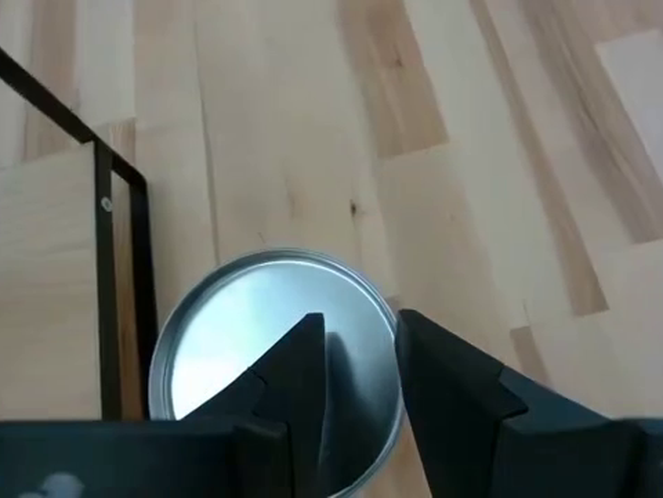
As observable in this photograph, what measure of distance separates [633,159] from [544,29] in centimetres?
8.7

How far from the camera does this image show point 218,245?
0.235m

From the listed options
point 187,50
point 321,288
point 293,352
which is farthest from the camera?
point 187,50

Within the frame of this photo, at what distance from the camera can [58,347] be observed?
18.3 cm

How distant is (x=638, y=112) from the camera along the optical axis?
0.727 ft

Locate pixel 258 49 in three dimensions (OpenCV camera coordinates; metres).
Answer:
(-0.045, -0.123, 0.274)

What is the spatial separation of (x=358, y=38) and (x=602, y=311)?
19.4 cm

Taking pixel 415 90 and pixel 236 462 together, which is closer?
pixel 236 462

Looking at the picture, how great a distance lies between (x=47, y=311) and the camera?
0.623 ft

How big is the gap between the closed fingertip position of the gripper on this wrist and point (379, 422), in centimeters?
2.3

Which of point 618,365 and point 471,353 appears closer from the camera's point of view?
point 471,353

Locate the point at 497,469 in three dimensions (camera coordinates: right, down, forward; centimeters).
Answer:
(2.2, 2.9, 6.0)

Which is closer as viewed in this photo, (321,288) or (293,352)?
(293,352)

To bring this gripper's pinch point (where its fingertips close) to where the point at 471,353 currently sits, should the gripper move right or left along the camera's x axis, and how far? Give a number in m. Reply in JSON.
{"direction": "right", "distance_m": 0.019}

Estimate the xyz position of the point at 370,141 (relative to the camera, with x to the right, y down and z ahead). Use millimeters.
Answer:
(21, -57, 240)

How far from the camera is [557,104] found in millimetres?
230

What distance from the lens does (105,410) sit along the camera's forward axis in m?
0.172

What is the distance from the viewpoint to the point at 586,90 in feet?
0.754

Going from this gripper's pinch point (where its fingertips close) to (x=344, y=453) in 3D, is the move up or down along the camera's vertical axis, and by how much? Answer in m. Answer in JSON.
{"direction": "down", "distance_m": 0.030}

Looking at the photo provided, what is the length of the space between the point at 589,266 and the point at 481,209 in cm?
5.3

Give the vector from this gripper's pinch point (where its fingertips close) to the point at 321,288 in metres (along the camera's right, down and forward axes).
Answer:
(-0.010, -0.009, 0.013)

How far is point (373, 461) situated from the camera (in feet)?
0.356

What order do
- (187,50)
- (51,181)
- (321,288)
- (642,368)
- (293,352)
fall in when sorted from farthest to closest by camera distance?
1. (187,50)
2. (51,181)
3. (642,368)
4. (321,288)
5. (293,352)

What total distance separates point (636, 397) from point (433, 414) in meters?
0.147

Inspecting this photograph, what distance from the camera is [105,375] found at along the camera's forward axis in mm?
177

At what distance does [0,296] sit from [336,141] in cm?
17.9

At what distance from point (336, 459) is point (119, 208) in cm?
19.5
